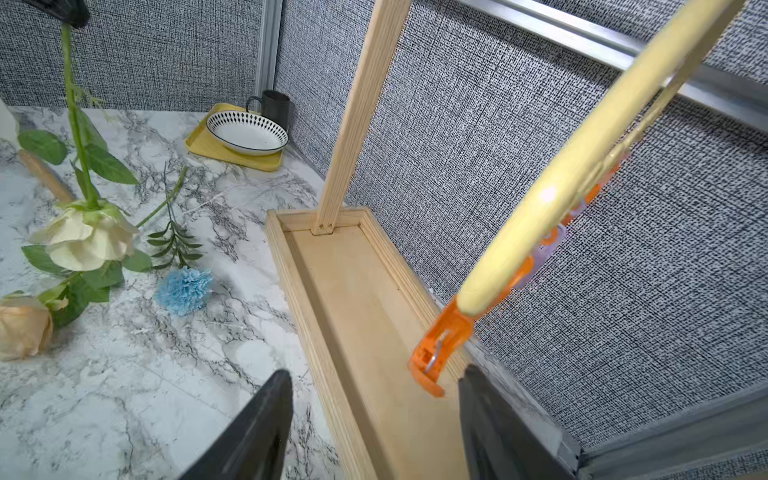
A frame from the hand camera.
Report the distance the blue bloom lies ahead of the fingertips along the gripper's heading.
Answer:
It's 0.237 m.
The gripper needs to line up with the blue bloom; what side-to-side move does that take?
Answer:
Roughly 0.267 m left.
